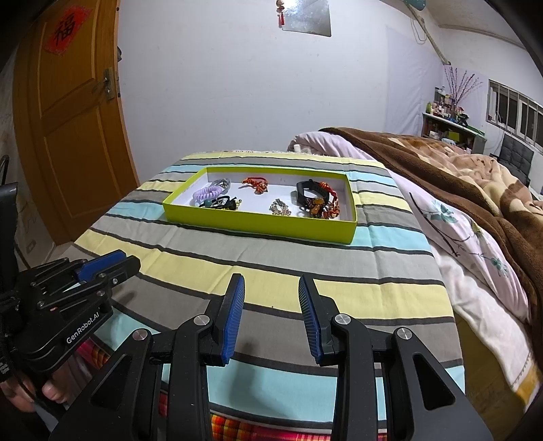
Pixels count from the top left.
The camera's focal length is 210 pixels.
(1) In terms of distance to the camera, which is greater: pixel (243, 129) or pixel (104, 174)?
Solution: Pixel (243, 129)
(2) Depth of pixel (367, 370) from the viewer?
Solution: ~50 mm
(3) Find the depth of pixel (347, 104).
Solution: ~1388 mm
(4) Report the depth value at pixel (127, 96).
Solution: ~932 mm
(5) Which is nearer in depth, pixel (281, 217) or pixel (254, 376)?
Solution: Pixel (254, 376)
